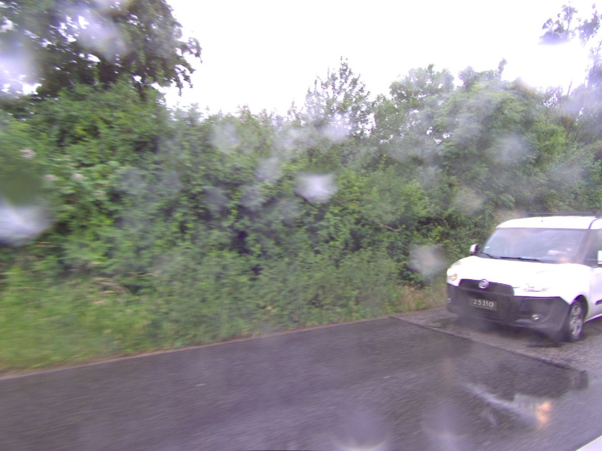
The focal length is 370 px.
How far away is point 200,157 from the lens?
19.2ft

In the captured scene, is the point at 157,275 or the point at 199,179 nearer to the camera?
the point at 157,275

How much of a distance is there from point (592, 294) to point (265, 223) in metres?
5.30

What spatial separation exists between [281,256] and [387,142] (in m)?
6.61

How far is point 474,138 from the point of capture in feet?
36.8

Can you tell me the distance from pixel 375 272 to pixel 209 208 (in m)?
3.12

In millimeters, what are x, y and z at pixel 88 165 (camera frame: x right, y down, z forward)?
(-3379, -923, 5730)

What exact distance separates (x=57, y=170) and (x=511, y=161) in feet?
37.7

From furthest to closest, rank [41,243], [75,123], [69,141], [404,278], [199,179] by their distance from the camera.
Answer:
[404,278], [75,123], [69,141], [199,179], [41,243]

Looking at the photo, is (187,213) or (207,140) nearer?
(187,213)

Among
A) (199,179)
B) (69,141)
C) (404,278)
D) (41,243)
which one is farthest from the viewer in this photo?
(404,278)

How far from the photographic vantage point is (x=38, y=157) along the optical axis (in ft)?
16.6

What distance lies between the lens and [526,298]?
525 cm

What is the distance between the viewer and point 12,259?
4.61m

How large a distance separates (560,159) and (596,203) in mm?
4113

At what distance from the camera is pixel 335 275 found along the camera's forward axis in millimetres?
6425

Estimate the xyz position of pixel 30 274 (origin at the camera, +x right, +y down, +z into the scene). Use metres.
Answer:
(-3.56, 0.61, 4.68)

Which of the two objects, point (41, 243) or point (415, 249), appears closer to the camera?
point (41, 243)

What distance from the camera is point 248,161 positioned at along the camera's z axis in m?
6.44

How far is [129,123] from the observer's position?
6464 mm

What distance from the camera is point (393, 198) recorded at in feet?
27.6

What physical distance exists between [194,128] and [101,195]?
1880 millimetres

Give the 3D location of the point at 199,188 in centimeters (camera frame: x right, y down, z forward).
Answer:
(-161, -57, 578)
